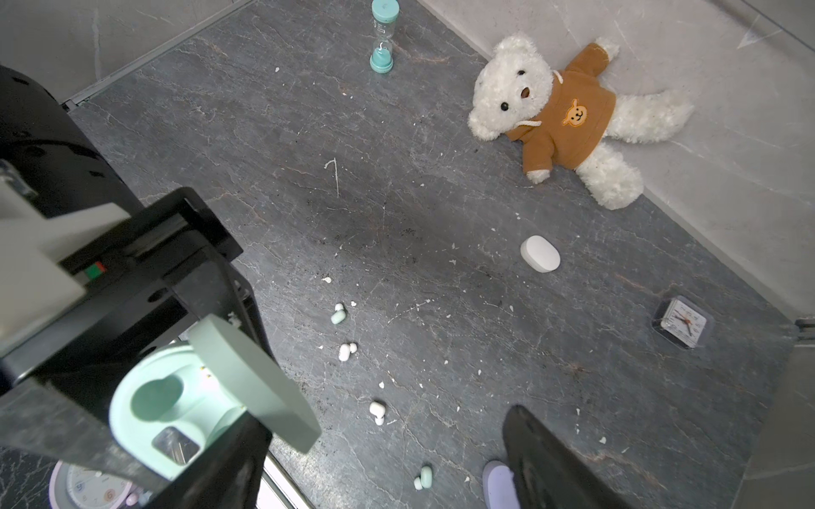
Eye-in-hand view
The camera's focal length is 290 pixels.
Input: I want to know the distance between the gripper fingertips and the earbuds.
1) 13 in
2) 22 in
Output: 1)
Input: In image terms, is the closed white case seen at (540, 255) left of the end effector?
1) Yes
2) No
Output: 2)
Input: Would the gripper still be short of the closed white case after advancing 5.3 in in the direction it points?
1) Yes
2) No
Output: 1)
